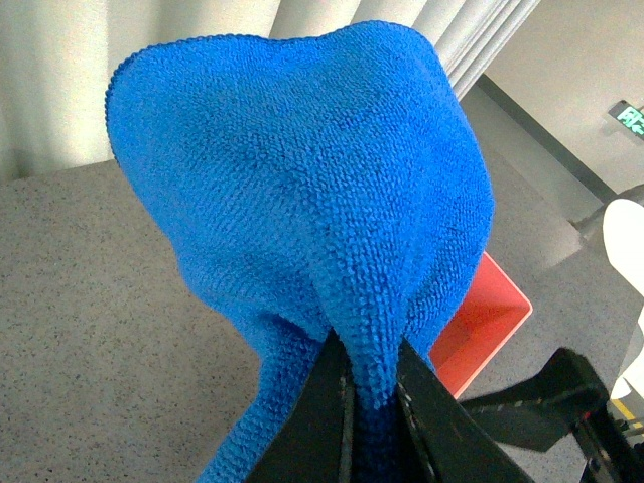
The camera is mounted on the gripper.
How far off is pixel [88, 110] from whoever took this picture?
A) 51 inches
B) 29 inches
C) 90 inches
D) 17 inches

D

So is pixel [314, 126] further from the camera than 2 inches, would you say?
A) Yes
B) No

A

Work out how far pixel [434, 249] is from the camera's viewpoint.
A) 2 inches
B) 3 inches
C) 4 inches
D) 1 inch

C

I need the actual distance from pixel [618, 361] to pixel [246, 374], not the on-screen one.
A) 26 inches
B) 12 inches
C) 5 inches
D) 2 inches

A

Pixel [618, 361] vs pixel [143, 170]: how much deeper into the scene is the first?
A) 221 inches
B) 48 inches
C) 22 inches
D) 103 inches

C

